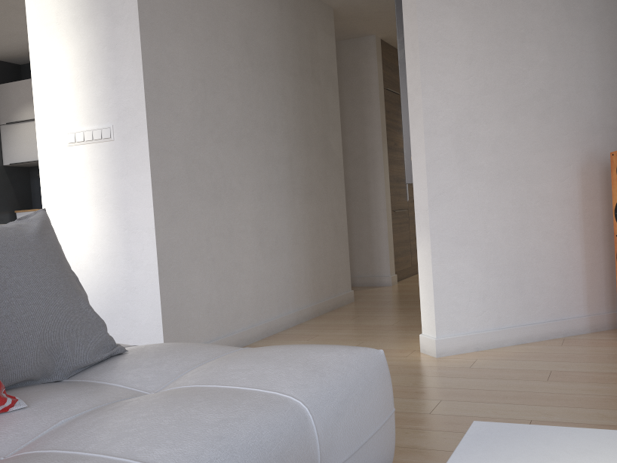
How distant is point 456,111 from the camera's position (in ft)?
11.4

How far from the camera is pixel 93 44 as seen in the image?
353cm

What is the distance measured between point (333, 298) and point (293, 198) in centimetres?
99

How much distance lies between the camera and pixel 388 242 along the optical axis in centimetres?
667

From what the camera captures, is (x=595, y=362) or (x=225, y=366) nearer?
(x=225, y=366)

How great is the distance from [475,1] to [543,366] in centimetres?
190

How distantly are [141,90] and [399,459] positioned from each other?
88.4 inches

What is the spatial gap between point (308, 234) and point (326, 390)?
3.54m

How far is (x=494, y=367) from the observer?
314cm

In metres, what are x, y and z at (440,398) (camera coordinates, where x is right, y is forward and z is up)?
(0.54, 2.71, -0.68)

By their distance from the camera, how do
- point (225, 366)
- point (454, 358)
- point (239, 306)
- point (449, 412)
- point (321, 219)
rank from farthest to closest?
point (321, 219), point (239, 306), point (454, 358), point (449, 412), point (225, 366)

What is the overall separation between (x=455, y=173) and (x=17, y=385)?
8.10 ft

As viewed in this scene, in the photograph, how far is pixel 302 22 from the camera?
16.8 feet

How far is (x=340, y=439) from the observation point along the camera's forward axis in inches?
58.4

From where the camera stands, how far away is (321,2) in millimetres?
5457

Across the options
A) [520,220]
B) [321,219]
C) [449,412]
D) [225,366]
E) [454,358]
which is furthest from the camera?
[321,219]

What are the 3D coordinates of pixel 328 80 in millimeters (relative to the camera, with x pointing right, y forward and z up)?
(166, 5504, 1242)

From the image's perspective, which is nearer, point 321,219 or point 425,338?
point 425,338

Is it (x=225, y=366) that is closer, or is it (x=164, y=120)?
(x=225, y=366)

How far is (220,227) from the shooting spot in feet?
13.0

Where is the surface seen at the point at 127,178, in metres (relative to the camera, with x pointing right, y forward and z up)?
(-0.93, 3.48, 0.27)

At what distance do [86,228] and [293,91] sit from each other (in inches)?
76.9

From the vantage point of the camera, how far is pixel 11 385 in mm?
1568
